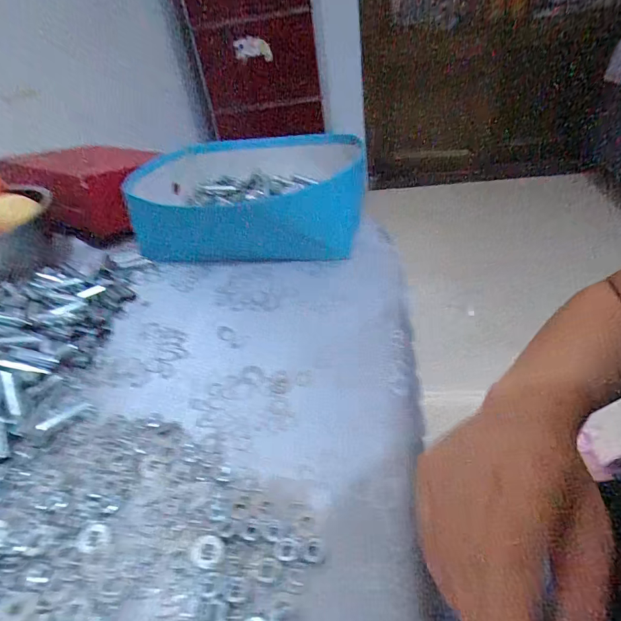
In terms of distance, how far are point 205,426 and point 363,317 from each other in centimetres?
17.9

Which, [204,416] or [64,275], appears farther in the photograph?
[64,275]

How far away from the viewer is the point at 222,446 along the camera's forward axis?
294mm

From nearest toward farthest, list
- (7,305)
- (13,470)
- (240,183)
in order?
(13,470) → (7,305) → (240,183)

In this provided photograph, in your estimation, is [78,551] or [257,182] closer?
[78,551]

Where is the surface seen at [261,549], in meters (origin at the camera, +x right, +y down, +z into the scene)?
(-0.028, 0.137, 0.233)

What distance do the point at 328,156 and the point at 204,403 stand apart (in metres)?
0.406

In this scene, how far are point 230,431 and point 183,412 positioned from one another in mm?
46

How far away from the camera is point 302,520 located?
24.3 cm

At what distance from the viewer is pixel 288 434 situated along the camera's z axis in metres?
0.296

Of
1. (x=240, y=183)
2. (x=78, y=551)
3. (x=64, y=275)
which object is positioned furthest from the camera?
(x=240, y=183)

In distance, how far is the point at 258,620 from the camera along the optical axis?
0.665ft

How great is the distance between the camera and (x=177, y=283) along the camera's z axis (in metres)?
0.486

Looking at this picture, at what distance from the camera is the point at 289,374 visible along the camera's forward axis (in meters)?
0.346

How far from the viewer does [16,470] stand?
293mm

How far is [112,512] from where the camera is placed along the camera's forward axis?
0.261 m

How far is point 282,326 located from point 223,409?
109 mm

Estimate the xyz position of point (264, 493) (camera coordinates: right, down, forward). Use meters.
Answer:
(-0.029, 0.117, 0.260)

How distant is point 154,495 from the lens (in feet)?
0.877

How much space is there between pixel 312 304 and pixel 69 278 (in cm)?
30.8

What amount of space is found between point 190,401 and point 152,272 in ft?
0.801

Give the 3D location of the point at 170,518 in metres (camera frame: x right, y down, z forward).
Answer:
(-0.088, 0.130, 0.254)
